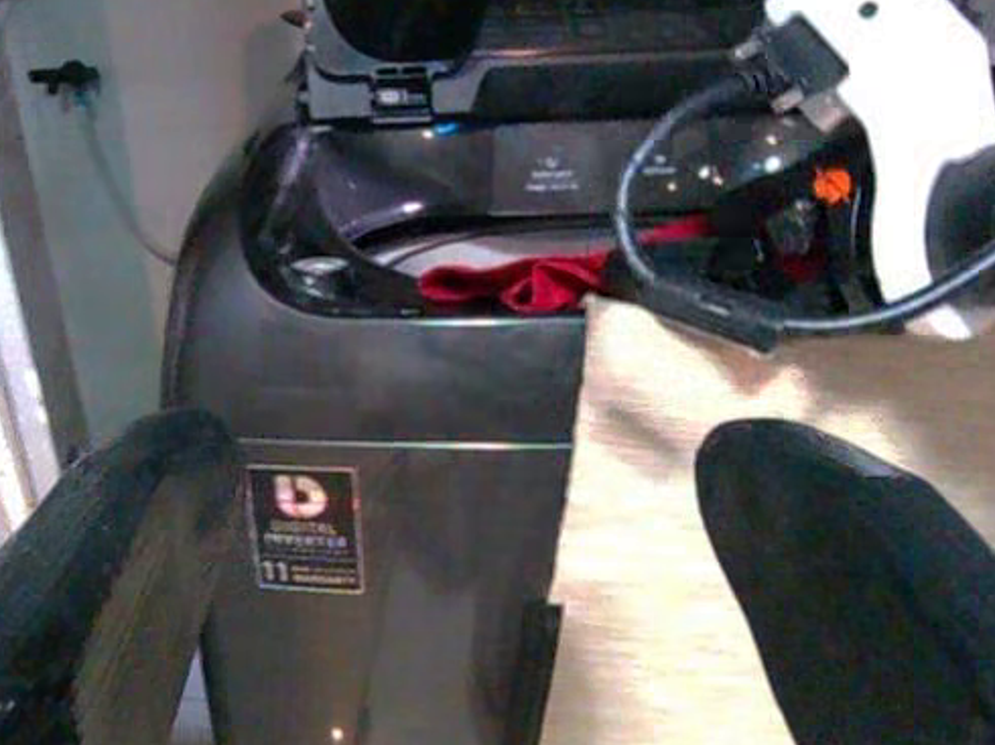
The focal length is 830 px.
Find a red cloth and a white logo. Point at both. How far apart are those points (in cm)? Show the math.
Red cloth: pixel (545, 285), depth ≈ 33.6 cm
White logo: pixel (301, 498), depth ≈ 32.7 cm
Gap in the image plane ≈ 13.0 cm
Depth gap = 33.6 − 32.7 = 0.9 cm
Distance = √(gap in the image plane² + depth gap²) = √(13.0² + 0.9²) = 13.0 cm
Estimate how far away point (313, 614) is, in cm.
35.0
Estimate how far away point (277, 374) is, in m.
0.314
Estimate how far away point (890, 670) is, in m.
0.067
